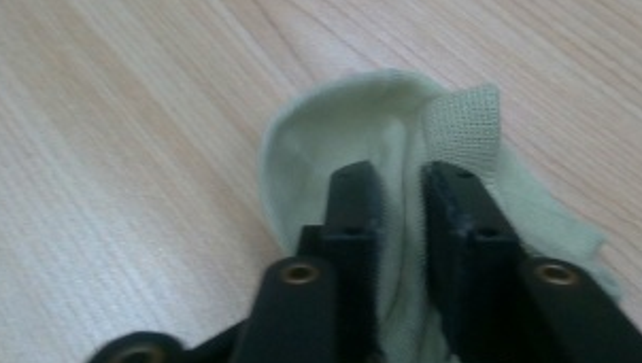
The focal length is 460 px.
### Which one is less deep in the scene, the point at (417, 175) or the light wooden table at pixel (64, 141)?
The point at (417, 175).

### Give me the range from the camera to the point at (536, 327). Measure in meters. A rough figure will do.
Around 0.06 m.

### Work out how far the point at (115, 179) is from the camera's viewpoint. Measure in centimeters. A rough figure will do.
Around 12 cm.

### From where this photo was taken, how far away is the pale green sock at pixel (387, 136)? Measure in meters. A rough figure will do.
Around 0.10 m.

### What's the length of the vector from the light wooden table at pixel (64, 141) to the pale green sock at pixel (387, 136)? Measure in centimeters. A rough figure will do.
Around 9 cm.

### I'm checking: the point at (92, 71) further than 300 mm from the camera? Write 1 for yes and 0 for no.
0

